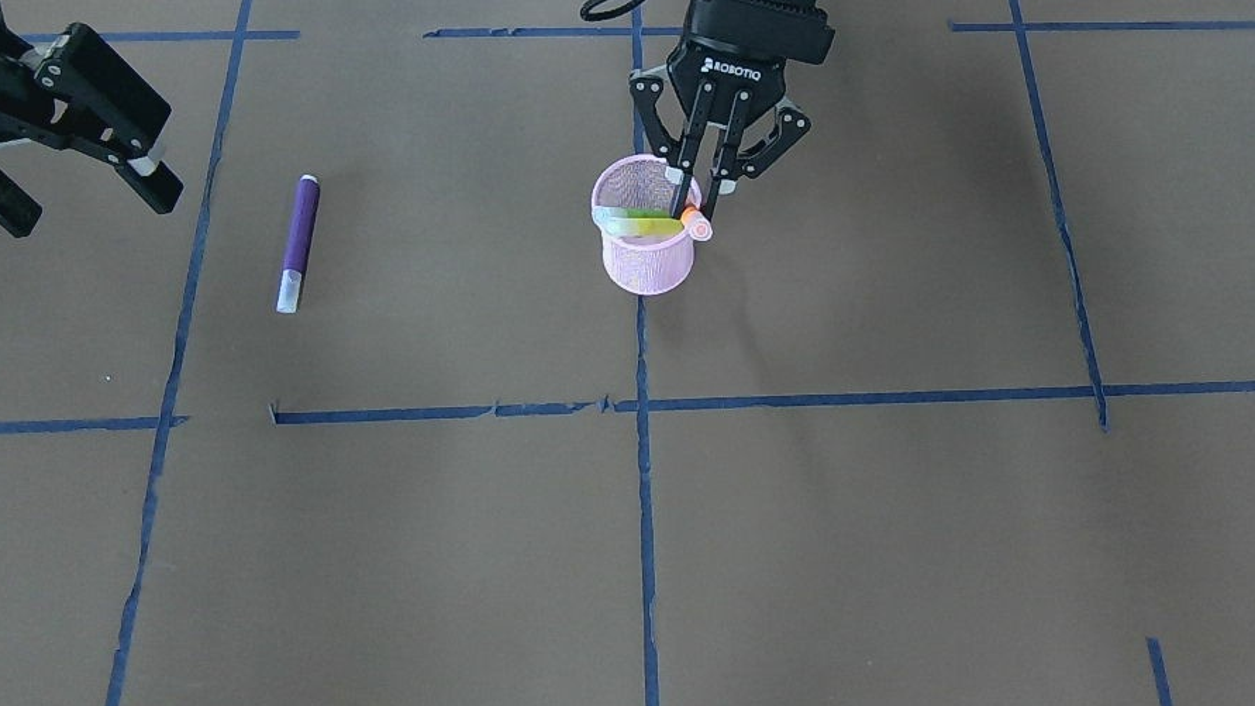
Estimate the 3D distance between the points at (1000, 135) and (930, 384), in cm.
27.7
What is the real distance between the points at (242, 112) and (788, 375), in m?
0.58
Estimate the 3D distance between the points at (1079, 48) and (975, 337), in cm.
35.5
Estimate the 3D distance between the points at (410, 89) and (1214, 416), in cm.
80.7
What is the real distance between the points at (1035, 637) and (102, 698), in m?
0.71
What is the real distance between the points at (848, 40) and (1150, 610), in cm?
60.1
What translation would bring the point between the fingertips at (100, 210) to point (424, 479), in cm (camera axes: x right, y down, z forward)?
9.6, 20.0, 27.3
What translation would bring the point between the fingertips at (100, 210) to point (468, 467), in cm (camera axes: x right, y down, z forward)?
13.1, 19.0, 27.8
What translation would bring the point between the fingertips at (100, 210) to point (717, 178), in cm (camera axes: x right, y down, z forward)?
33.7, -3.6, 16.4
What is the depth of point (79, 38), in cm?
44.4
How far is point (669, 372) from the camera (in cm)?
84.5
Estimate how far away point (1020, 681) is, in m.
0.76
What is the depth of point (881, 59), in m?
1.00
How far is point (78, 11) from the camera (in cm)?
97.4
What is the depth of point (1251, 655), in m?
0.78
